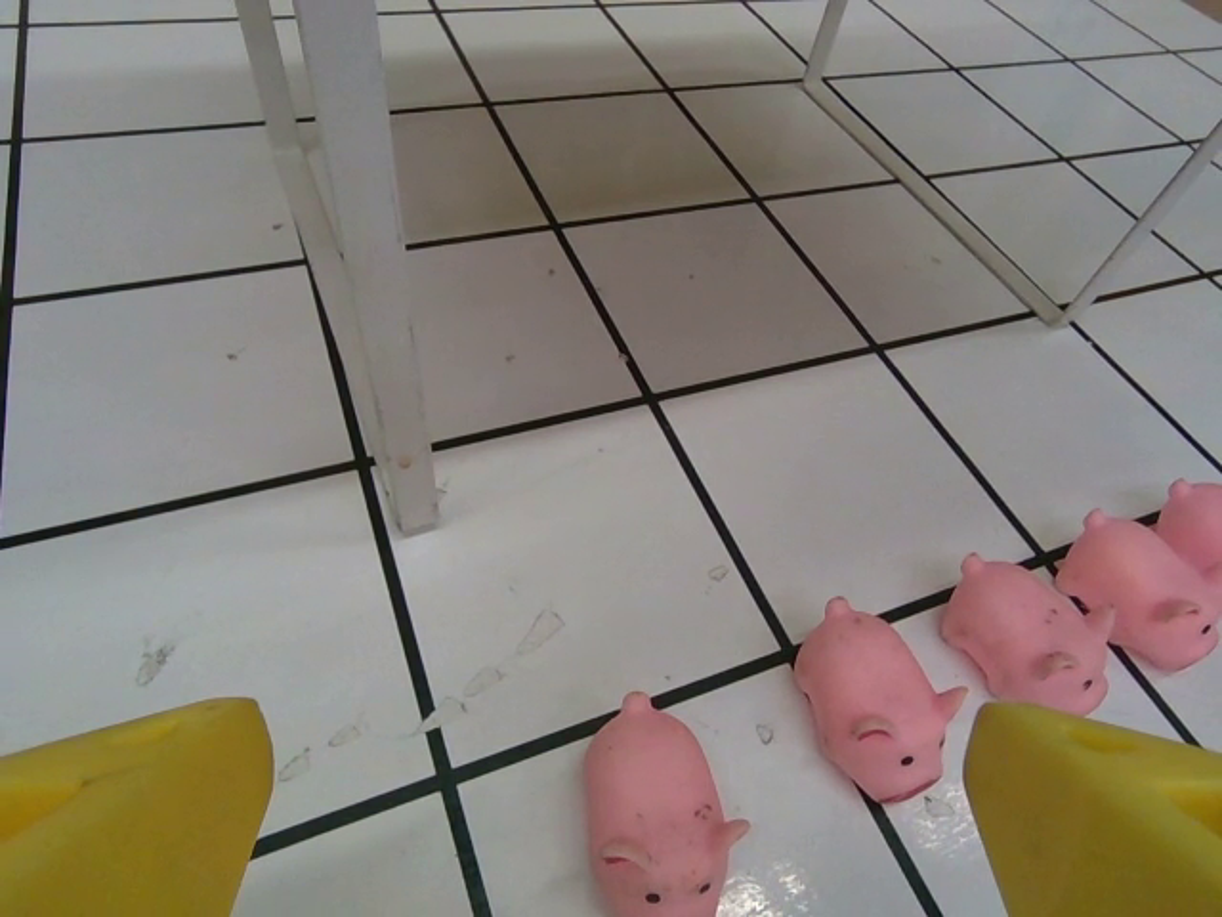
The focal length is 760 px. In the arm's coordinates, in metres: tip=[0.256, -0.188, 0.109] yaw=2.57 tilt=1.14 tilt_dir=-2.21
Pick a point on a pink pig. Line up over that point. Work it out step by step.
Pink pig: pixel (663, 839)
Where the gripper would land: (549, 887)
Offset right in the image ~ 0.021 m
Offset up in the image ~ 0.005 m
Image right, in the arm's axes = (cos(yaw), sin(yaw)) = (cos(2.57), sin(2.57)) = (-0.841, 0.541)
Image up, in the arm's axes = (-sin(yaw), cos(yaw)) = (-0.541, -0.841)
Move = offset right * image right + offset up * image up = 0.021 * (-0.841, 0.541) + 0.005 * (-0.541, -0.841) = (-0.020, 0.007) m
New position = tip + move = (0.256, -0.188) + (-0.020, 0.007) = (0.236, -0.181) m
Distance to move = sqrt((-0.020)**2 + 0.007**2) = 0.021 m
Lined up to begin with (within 0.02 m)? 0.021 >= 0.02, so no
